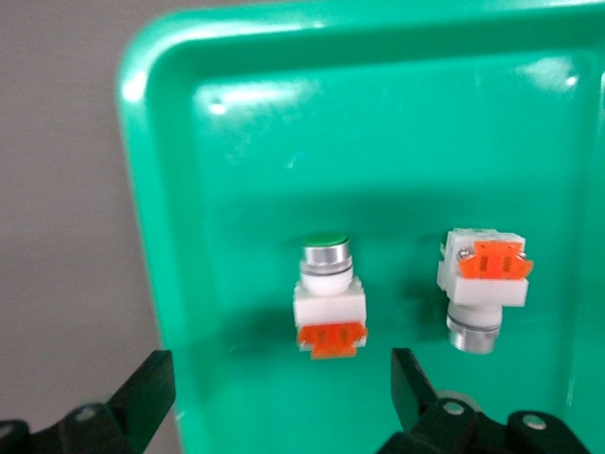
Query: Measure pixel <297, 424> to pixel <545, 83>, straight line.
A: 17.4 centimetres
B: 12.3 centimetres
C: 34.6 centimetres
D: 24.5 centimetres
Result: D: 24.5 centimetres
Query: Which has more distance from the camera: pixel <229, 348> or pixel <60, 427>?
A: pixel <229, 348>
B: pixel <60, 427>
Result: A: pixel <229, 348>
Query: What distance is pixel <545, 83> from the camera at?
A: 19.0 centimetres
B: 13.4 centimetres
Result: A: 19.0 centimetres
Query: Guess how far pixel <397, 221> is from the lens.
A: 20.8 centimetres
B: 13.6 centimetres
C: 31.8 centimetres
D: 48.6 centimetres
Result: A: 20.8 centimetres
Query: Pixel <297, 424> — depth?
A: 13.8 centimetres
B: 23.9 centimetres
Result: B: 23.9 centimetres
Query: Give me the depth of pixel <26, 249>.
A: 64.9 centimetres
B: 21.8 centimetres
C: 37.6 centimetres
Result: B: 21.8 centimetres
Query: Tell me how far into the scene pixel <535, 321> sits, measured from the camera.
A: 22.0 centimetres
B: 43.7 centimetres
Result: A: 22.0 centimetres
